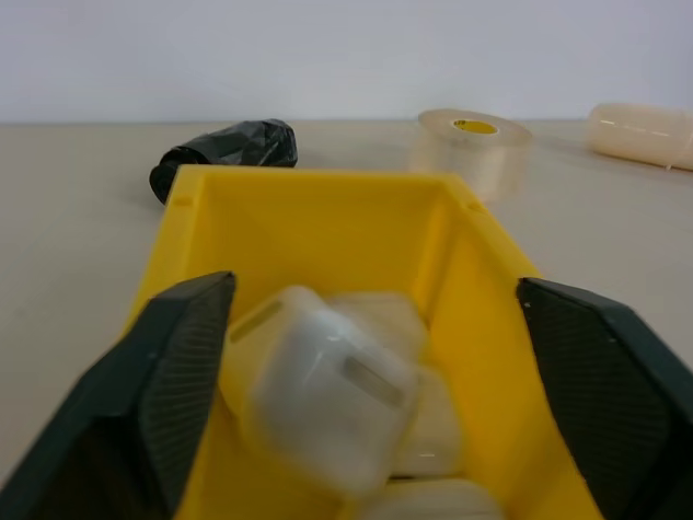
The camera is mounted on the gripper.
camera range to the white case at pixel [321, 385] (cm): 13
more distant of the point at [264, 142] / the point at [689, 140]: point at [689, 140]
the point at [489, 175] range from camera (cm): 35
the point at [277, 446] depth estimate (cm): 13
the point at [383, 297] depth (from camera) (cm): 21
the point at [625, 140] distance from viewpoint (cm): 49
the point at [242, 127] distance from viewpoint (cm): 33
